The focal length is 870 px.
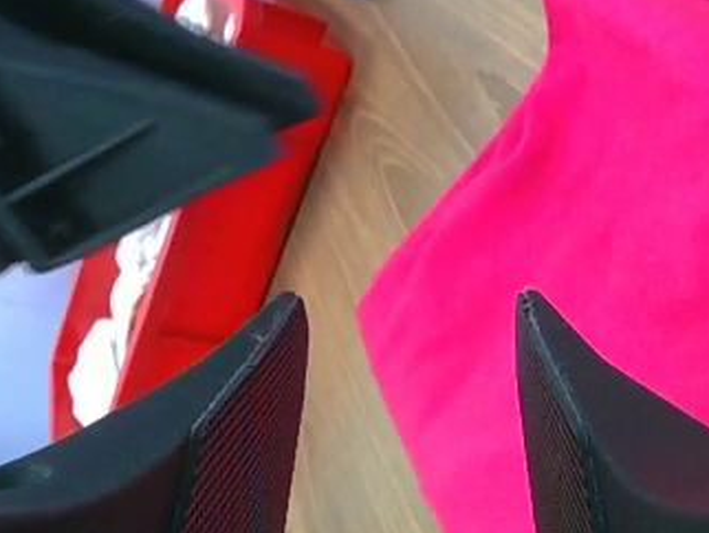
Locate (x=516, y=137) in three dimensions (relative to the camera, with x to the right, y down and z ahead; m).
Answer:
(0.060, -0.048, 0.316)

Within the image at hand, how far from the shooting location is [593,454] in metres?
0.079

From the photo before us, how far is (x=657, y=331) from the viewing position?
0.815 feet

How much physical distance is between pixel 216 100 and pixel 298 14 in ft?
1.083

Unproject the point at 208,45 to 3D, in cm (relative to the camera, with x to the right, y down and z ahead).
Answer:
(-4.1, -6.3, 24.7)

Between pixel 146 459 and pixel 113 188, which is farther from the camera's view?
pixel 113 188

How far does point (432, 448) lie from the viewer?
33.4 cm

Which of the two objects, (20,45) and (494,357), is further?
(494,357)

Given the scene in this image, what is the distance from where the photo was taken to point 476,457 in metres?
0.318

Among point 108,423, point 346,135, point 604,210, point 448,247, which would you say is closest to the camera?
point 108,423

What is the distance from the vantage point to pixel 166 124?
22.8 cm

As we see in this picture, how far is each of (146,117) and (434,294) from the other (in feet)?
0.473

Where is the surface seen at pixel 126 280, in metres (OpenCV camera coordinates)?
(-0.177, 0.010, 0.702)

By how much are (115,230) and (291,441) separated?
0.430ft

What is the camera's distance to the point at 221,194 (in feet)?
1.744

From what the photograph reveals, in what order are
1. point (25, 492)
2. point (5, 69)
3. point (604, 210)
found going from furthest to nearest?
1. point (604, 210)
2. point (5, 69)
3. point (25, 492)

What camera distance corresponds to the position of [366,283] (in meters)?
0.458

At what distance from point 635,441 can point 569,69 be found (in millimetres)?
234

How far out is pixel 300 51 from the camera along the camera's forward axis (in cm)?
50.9

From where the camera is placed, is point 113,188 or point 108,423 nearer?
point 108,423

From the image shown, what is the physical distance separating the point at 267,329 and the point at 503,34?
288 millimetres

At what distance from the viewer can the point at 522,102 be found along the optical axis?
317 mm
